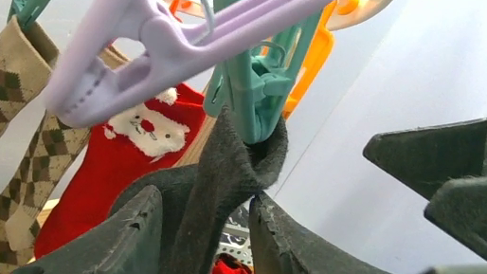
Prompt: From the tips of the fingers, how far forward along the approach axis is the teal clip at <252, 81>? Use a full sentence.
Response: Along the tool axis, the teal clip at <252, 81> sits beyond the tool tip by 16 millimetres.

Prompt: How far to go forward till I'm level with the sock at <141, 140>? Use a full sentence.
Response: Along where the gripper points, the separation between its tips and the sock at <141, 140> is 131 millimetres.

Prompt: How much farther forward along the gripper's pointing direction is the lilac clip at <249, 21> than the fingertips? Use a full sentence.
Response: Along the tool axis, the lilac clip at <249, 21> sits beyond the tool tip by 10 millimetres.

